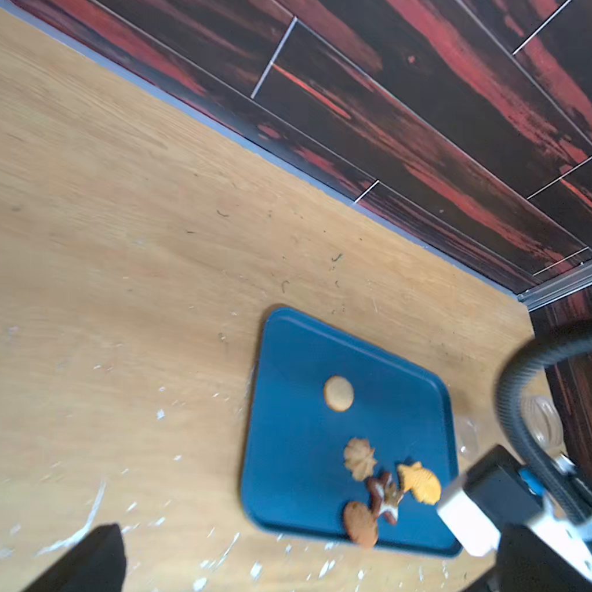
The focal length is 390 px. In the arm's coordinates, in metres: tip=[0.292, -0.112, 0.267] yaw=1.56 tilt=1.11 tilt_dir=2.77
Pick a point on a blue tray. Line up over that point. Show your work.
Blue tray: at (293, 453)
Going straight down, the gripper lands at: (94, 559)
Error right in the picture ~ 0.163 m
Error up in the picture ~ 0.089 m
Picture right, in the arm's axes = (cos(yaw), sin(yaw)) = (cos(1.56), sin(1.56)) = (0.011, 1.000)
Picture up, in the arm's axes = (-sin(yaw), cos(yaw)) = (-1.000, 0.011)
Move = error right * picture right + error up * picture up = 0.163 * (0.011, 1.000) + 0.089 * (-1.000, 0.011) = (-0.087, 0.164) m
New position = tip + move = (0.292, -0.112) + (-0.087, 0.164) = (0.205, 0.052) m
Distance to move = sqrt((-0.087)**2 + 0.164**2) = 0.186 m
Lined up already (within 0.02 m)? 0.186 >= 0.02, so no
